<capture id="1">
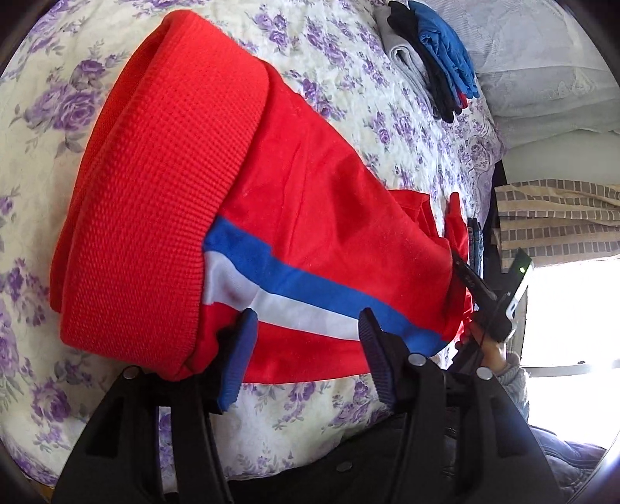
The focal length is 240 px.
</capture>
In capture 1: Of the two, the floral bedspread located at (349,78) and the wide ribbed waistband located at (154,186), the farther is the floral bedspread.
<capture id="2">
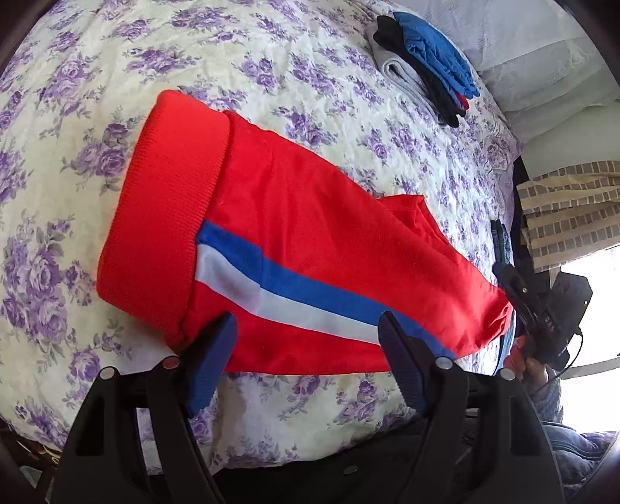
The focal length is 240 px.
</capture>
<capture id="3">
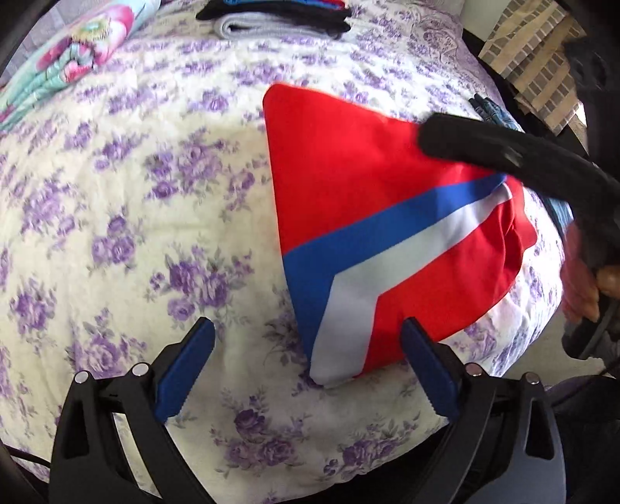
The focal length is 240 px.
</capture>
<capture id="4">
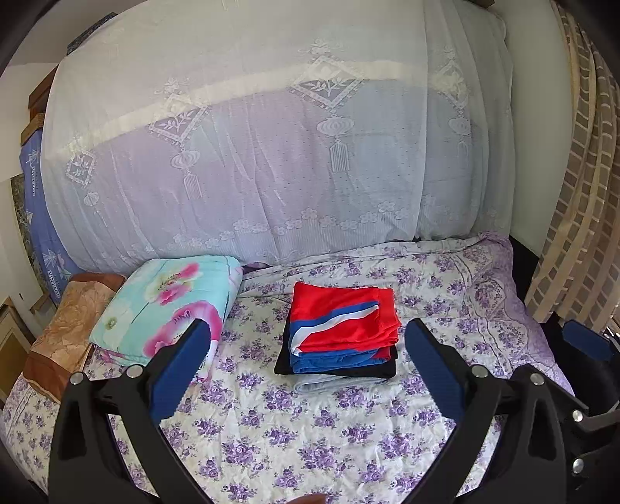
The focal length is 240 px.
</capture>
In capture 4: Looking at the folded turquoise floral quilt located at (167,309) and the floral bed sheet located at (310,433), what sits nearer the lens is the floral bed sheet.
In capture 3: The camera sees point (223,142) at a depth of 0.171 meters.
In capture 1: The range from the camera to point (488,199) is 0.719 meters.
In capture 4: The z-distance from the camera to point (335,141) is 0.596 meters.
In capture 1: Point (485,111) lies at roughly 0.589 meters from the camera.
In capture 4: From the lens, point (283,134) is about 0.596 meters away.
